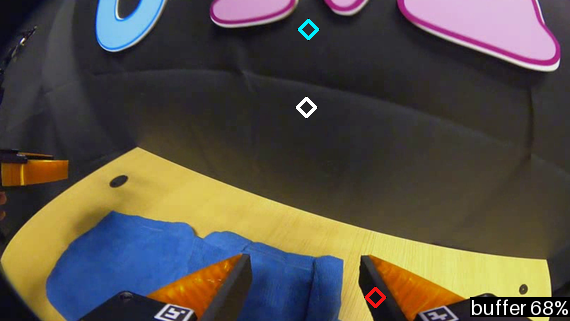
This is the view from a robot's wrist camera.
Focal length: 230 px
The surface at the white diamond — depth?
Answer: 24.7 centimeters
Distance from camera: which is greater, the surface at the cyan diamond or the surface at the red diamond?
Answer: The surface at the cyan diamond
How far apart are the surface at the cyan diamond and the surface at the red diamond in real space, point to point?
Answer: 24.8 centimeters
